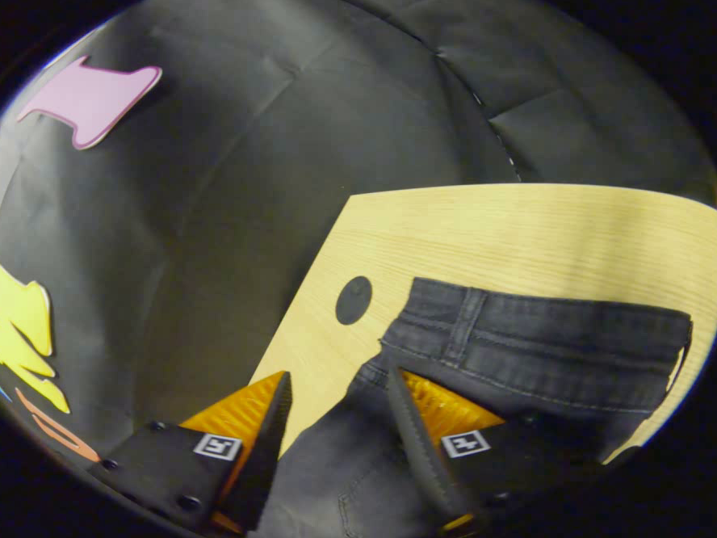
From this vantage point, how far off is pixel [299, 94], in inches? Approximately 11.9 inches
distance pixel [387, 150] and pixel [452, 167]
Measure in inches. Approximately 5.2 inches
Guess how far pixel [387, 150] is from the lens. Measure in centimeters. Approximately 38.2 centimeters
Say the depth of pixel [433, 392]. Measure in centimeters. Approximately 10.7 centimeters
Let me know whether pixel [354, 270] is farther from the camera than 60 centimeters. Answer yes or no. No
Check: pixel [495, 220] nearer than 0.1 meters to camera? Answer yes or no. No
